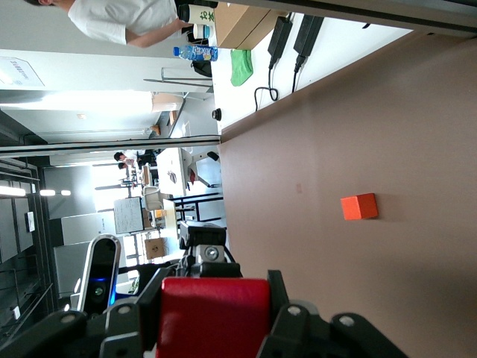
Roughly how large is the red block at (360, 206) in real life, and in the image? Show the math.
Actual size ≈ 6.5 cm
Opposite edges: (343, 210), (375, 204)
Size in pixels = sqrt((375 - 343)^2 + (210 - 204)^2) = 33 px
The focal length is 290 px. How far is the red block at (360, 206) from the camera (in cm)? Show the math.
Distance = focal length * actual size / size in pixels = 290 * 6.5 / 33 = 57.1 cm
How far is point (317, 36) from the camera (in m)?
0.72
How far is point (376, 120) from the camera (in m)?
0.58
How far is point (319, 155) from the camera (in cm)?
75.2
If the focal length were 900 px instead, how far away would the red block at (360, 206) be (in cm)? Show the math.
Distance = focal length * actual size / size in pixels = 900 * 6.5 / 33 = 177.3 cm
